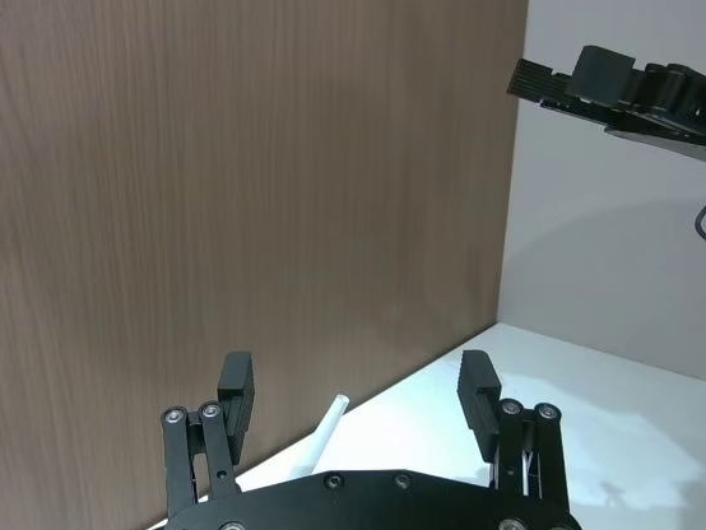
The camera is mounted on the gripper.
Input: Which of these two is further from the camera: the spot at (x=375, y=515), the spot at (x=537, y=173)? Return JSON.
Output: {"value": "spot at (x=537, y=173)"}
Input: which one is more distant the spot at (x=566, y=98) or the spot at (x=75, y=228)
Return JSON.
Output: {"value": "spot at (x=75, y=228)"}
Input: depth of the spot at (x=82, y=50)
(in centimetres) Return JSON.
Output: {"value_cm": 29.8}
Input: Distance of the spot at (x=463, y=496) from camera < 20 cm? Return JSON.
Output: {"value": true}
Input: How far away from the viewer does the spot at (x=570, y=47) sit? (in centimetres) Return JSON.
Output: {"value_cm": 67.4}
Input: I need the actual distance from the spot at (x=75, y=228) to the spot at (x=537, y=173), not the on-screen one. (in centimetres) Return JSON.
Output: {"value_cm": 63.6}
